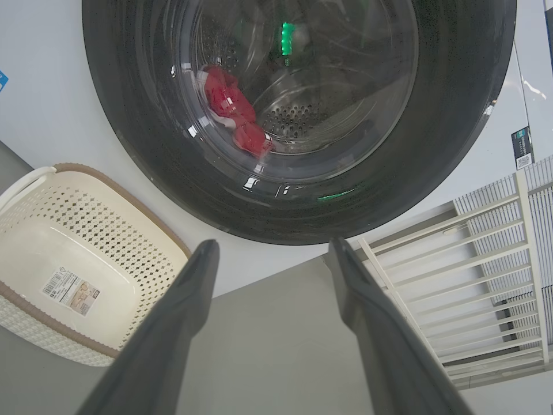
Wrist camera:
Q: Camera-to-pixel <31, 17> range?
1. 68.1 centimeters
2. 34.7 centimeters
A: 2.
Q: What is the direct line distance between pixel <31, 17> and the white slatted rack at pixel <532, 259>?
1. 223.0 centimeters
2. 23.3 centimeters
3. 105.0 centimeters
4. 49.4 centimeters
A: 1.
Q: Kindly provide the distance between pixel <427, 41> and pixel <425, 230>.
1. 91.8 centimeters
2. 155.5 centimeters
3. 263.2 centimeters
A: 2.
Q: Quick sanity check: the white slatted rack at pixel <532, 259> more than 300 centimeters out from the camera?
1. No
2. Yes
A: 1.
Q: From where the camera sits, does pixel <420, 95> lie nearer than pixel <125, 232>?
1. Yes
2. No
A: 1.
